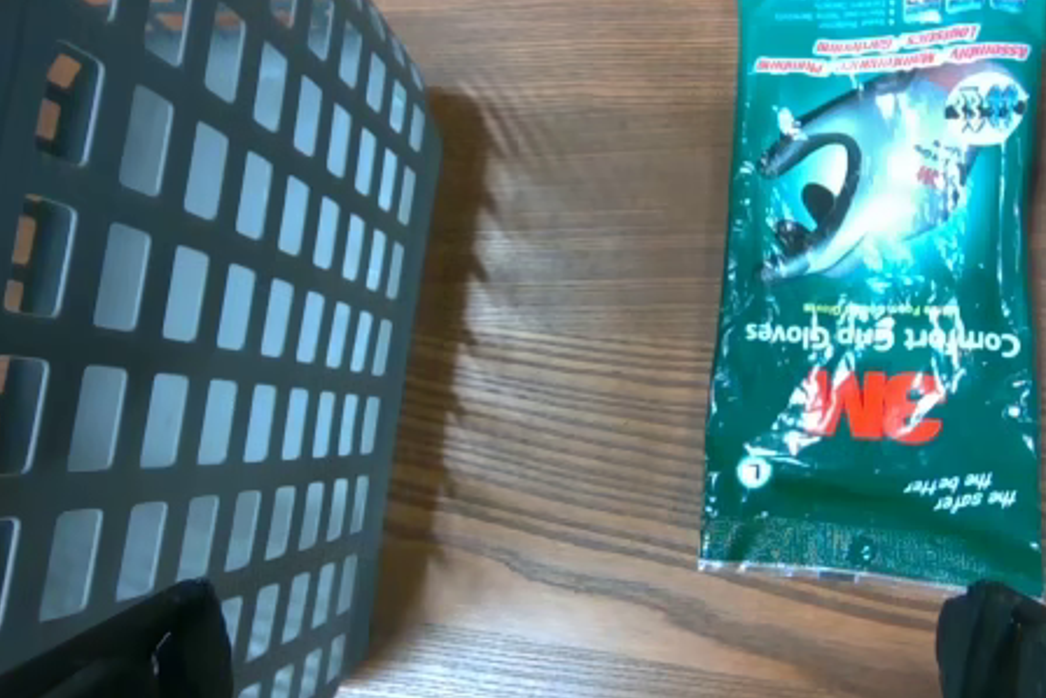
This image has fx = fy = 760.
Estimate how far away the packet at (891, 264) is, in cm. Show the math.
Actual size ≈ 12.6 cm
Endpoints: (727, 262), (1025, 267)
Size in the image = sqrt((1025 - 727)^2 + (267 - 262)^2) = 298 px
Depth = focal length * actual size / size in the image = 760 * 12.6 / 298 = 32.1 cm
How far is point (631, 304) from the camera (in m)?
0.380
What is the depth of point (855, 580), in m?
0.339
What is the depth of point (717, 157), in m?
0.379
